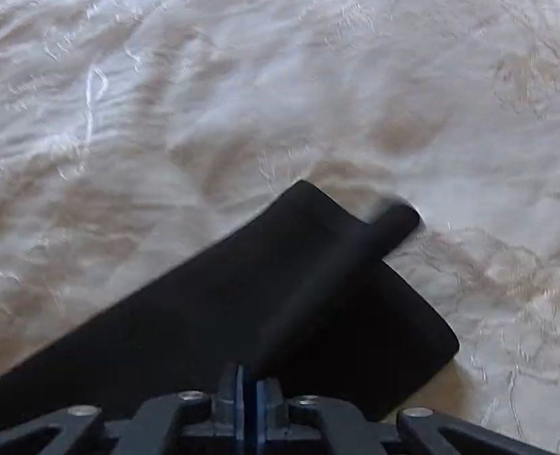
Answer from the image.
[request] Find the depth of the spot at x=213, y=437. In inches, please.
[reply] approx. 3.5 in
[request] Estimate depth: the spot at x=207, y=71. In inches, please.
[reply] approx. 10.7 in
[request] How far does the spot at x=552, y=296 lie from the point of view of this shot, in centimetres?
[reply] approx. 18.1 cm
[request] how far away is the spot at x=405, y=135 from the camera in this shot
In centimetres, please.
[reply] approx. 23.4 cm
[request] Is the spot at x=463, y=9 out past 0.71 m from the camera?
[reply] no
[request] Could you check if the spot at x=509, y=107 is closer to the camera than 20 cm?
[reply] no
